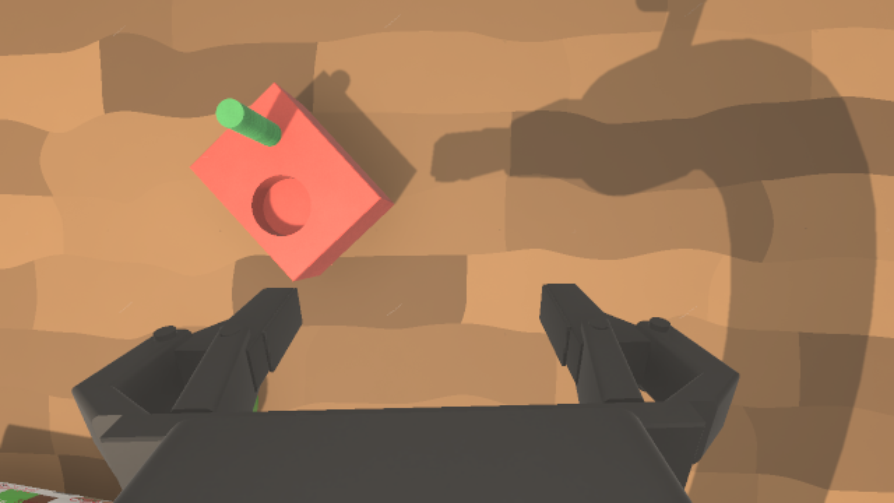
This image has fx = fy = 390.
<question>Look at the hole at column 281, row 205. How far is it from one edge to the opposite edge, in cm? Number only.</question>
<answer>3.1</answer>
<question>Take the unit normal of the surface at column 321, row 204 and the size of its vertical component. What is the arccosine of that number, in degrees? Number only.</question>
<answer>0</answer>
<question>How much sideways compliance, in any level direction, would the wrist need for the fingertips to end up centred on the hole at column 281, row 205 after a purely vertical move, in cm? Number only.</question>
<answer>9.0</answer>
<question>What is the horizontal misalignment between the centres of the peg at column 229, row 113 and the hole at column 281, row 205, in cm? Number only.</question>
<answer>3.7</answer>
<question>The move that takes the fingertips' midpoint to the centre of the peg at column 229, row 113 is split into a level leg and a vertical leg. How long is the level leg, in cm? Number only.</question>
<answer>11.4</answer>
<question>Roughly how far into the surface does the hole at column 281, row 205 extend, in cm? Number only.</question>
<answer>1.1</answer>
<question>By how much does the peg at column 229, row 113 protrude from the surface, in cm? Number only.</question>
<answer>3.3</answer>
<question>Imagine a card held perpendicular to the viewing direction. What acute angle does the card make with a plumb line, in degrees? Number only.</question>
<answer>86</answer>
